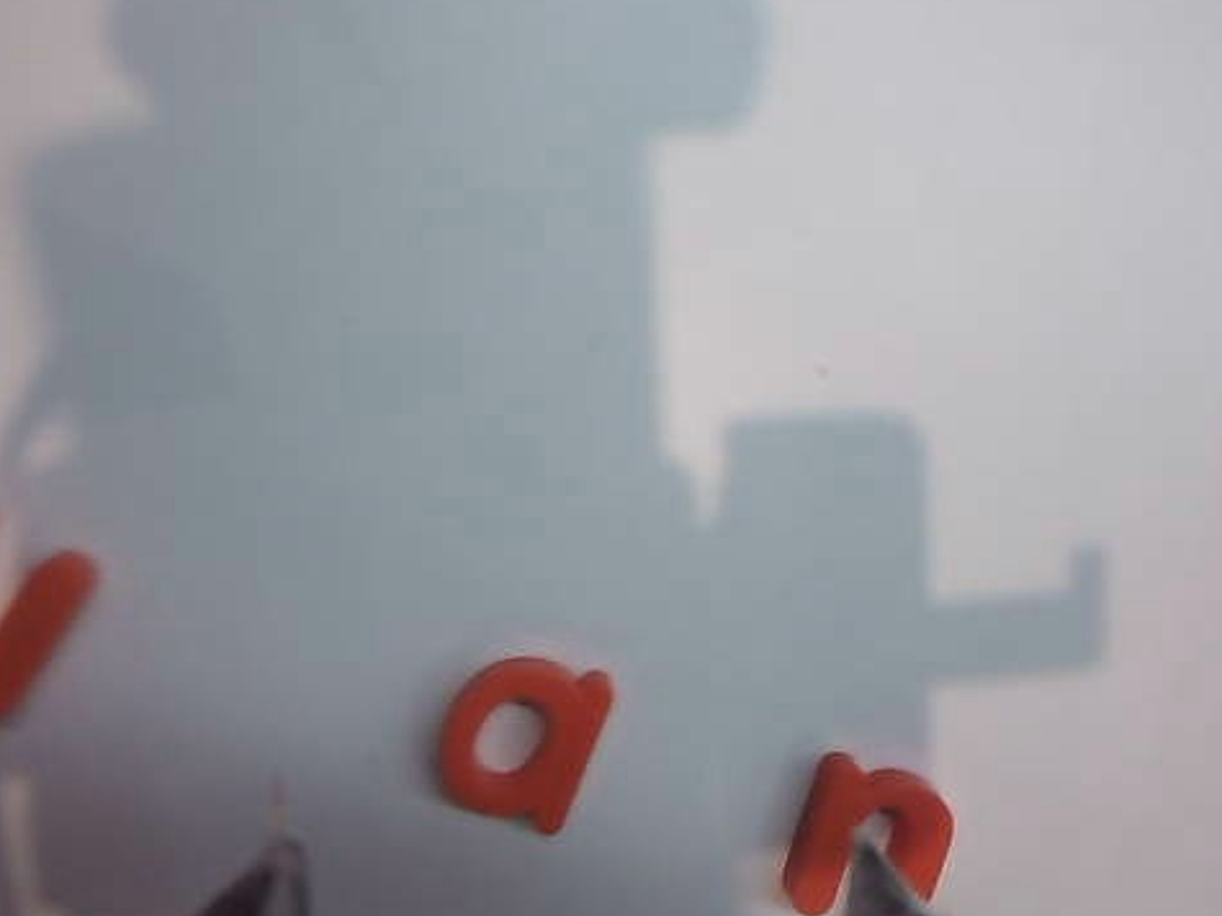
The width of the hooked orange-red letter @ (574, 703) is 2.1 cm.
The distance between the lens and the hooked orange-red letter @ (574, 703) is 16.8 cm.
